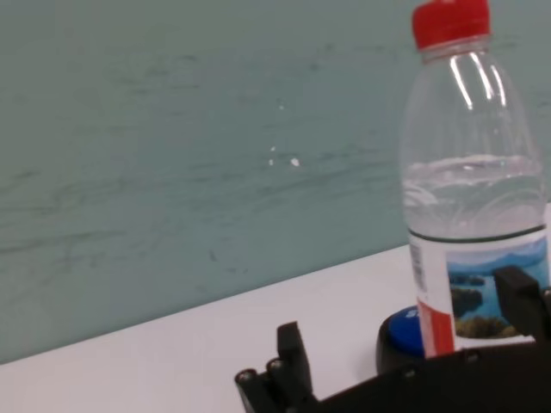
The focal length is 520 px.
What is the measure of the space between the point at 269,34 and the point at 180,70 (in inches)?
3.72

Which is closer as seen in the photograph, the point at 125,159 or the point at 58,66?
the point at 58,66

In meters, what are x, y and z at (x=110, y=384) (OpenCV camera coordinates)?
(-0.133, 0.130, 0.405)

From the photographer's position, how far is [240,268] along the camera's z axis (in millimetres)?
537

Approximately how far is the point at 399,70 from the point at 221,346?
34.4cm

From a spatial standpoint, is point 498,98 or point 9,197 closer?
point 498,98

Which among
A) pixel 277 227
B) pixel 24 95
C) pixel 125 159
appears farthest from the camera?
pixel 277 227

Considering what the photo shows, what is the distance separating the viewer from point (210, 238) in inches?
20.46

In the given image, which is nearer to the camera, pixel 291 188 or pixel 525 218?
pixel 525 218

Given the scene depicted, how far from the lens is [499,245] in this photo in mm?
218

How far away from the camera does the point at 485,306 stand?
8.86 inches

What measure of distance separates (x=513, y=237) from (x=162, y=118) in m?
0.350

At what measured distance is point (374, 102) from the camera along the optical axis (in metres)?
0.557

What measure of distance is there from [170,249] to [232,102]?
0.156 metres

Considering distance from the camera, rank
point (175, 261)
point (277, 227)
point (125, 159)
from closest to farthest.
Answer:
point (125, 159), point (175, 261), point (277, 227)

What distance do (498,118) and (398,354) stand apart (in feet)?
0.540

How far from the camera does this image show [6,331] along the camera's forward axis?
18.40 inches

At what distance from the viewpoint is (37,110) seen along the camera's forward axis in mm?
442

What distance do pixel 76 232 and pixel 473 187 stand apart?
370mm

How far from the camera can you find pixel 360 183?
57.0cm

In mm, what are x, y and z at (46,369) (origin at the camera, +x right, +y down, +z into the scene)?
(-201, 131, 446)

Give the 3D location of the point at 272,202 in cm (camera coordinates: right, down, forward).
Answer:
(-1.0, -1.4, 53.6)

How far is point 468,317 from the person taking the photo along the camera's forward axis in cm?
22.9
